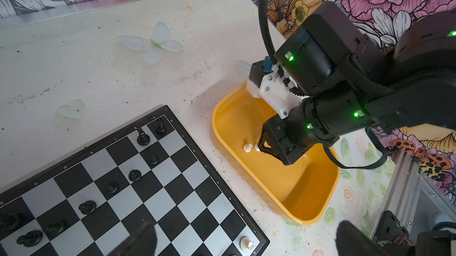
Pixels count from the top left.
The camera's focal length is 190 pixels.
For the square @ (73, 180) to end up horizontally centred in the image, which way sideways does it need to move? Format: JSON
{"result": "right"}
From the camera's view, to reach the yellow tray @ (295, 188), which way must the board @ (179, 196) travel horizontally? Format: JSON
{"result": "right"}
Against the yellow tray @ (295, 188), is the square farther from or nearer to the camera? Reply farther or closer. Format: JSON
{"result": "closer"}
Would advancing the gripper 100 mm along its pointing direction carry the fingertips beyond the point level with the board @ (179, 196)? Format: JSON
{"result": false}
